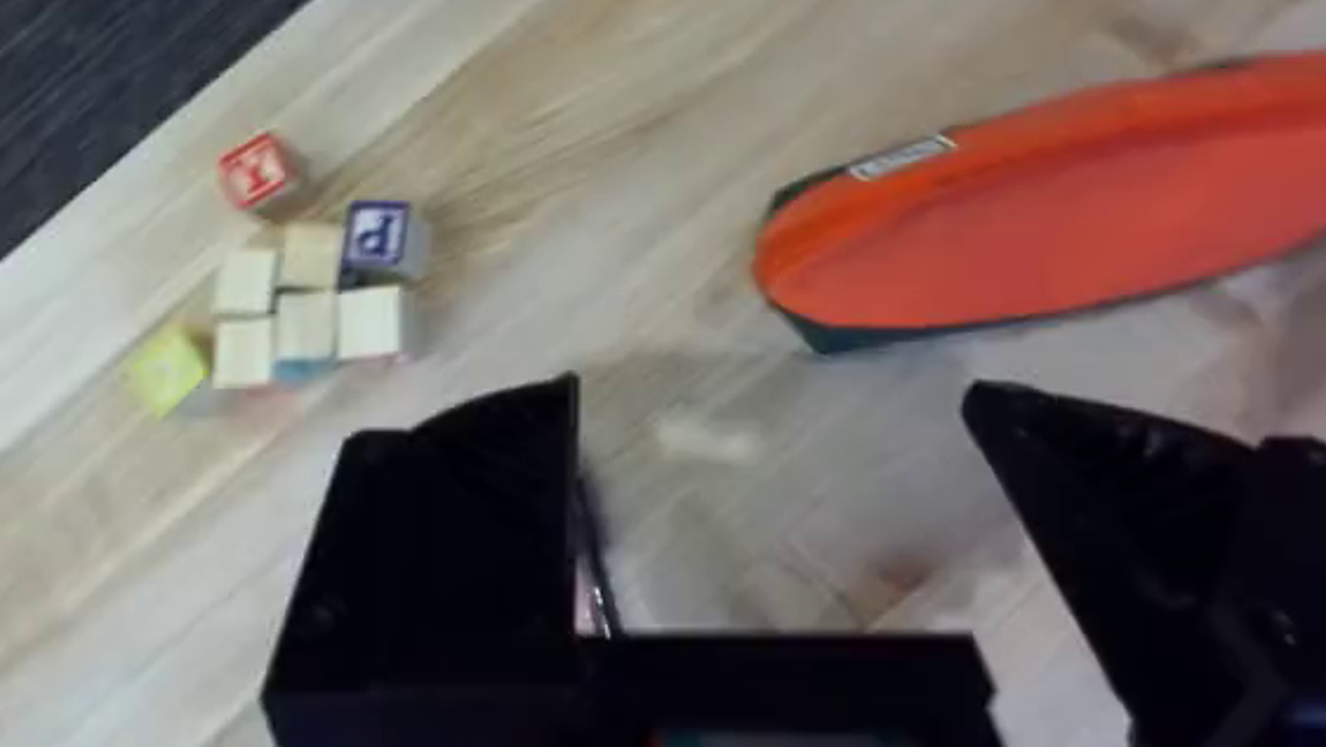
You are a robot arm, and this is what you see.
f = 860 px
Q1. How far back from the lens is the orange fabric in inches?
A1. About 11.4 inches.

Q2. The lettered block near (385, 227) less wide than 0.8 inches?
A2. No.

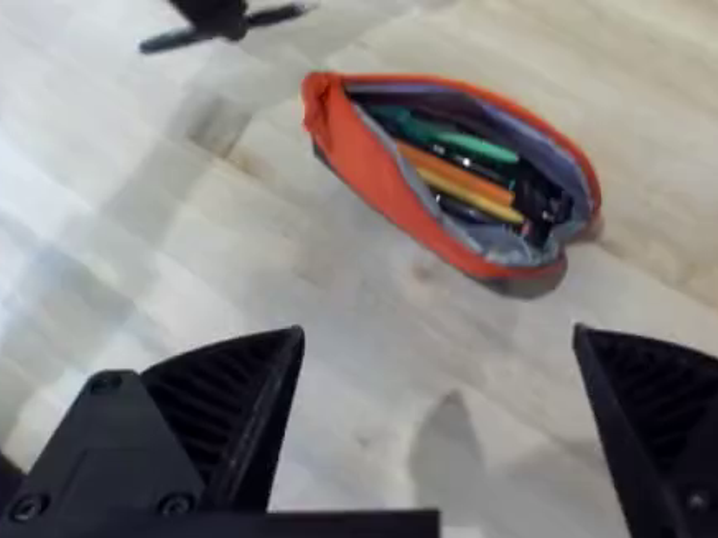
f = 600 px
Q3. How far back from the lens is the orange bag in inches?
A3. About 15.4 inches.

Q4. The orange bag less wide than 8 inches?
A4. Yes.

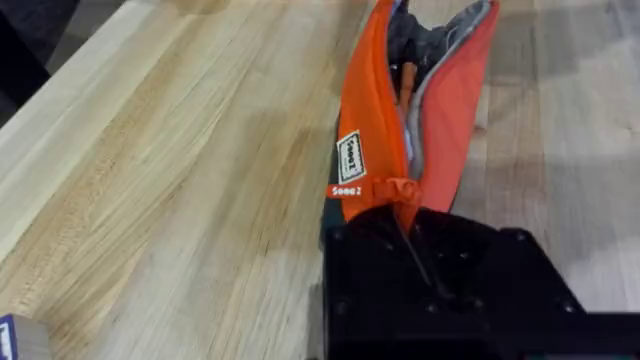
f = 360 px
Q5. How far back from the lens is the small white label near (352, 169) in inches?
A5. About 8.4 inches.

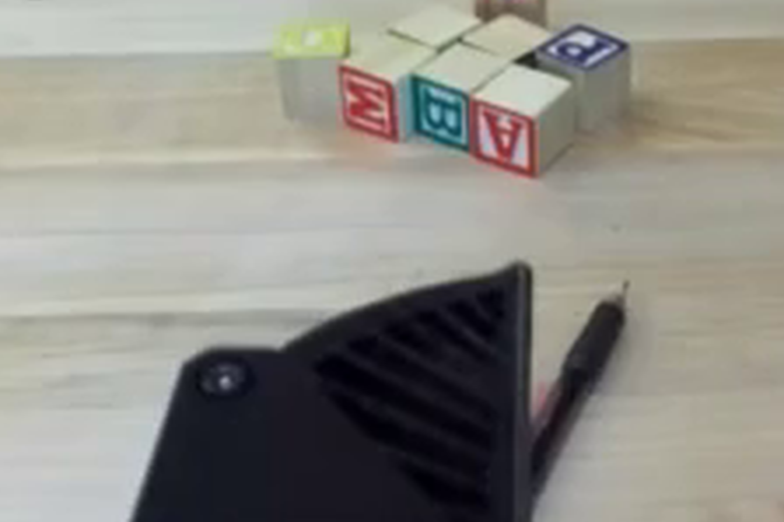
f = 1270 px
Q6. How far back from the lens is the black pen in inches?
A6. About 16.6 inches.

